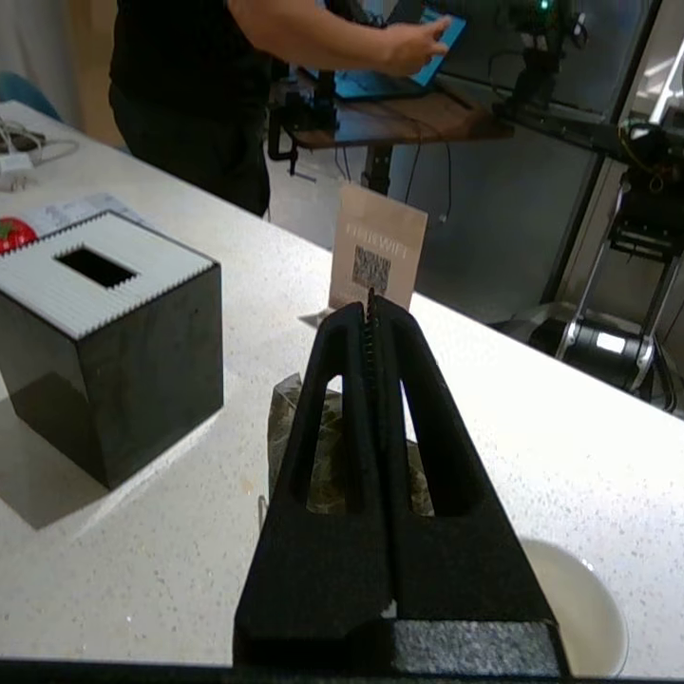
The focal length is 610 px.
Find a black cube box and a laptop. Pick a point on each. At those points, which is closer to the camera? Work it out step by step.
Black cube box: pixel (101, 297), depth ≈ 43.8 cm
Laptop: pixel (379, 91), depth ≈ 148.3 cm
Depths: 43.8 < 148.3
Answer: black cube box
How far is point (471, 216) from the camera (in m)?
1.781
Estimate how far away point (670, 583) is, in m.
0.454
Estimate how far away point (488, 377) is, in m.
0.631
